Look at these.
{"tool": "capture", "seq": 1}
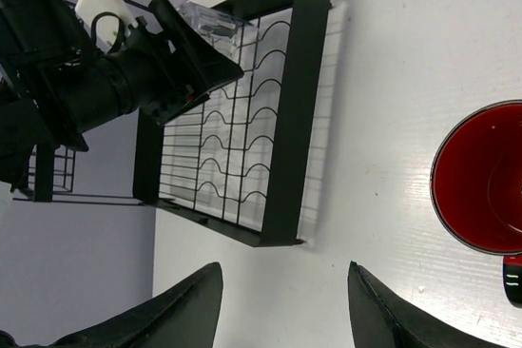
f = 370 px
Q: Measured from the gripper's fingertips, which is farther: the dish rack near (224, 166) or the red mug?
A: The dish rack.
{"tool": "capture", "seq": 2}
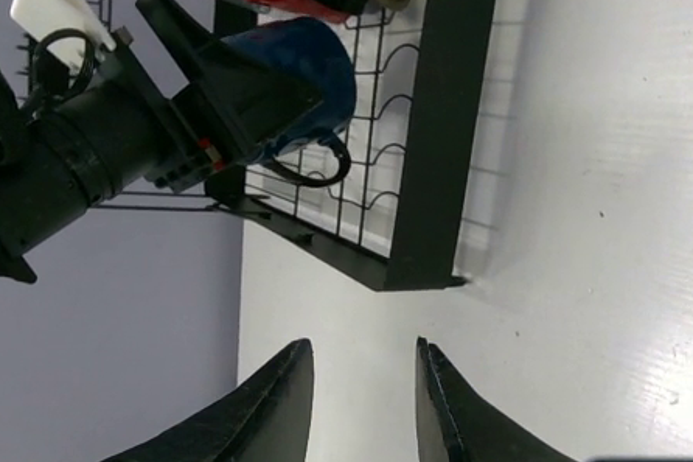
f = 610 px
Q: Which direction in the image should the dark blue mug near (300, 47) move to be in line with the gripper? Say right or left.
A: Right.
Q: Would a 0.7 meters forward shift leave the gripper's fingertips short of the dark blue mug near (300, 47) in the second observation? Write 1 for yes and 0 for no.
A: 0
